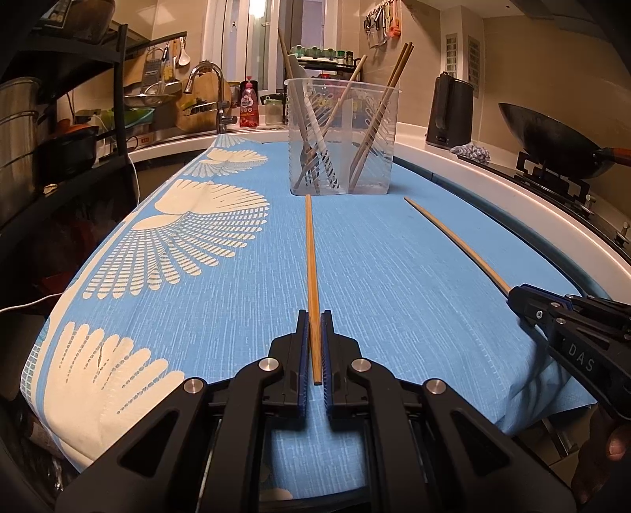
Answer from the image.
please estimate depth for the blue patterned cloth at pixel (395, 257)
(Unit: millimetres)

Roughly 189 millimetres from the viewpoint.

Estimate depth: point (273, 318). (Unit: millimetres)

That's 134 millimetres.

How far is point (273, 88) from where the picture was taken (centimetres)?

Somewhere near 112.9 centimetres.

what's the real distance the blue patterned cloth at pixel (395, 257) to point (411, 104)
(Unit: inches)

I get 37.9 inches.

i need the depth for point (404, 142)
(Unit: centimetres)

Its depth is about 60.4 centimetres.

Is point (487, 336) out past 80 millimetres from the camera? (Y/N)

Y

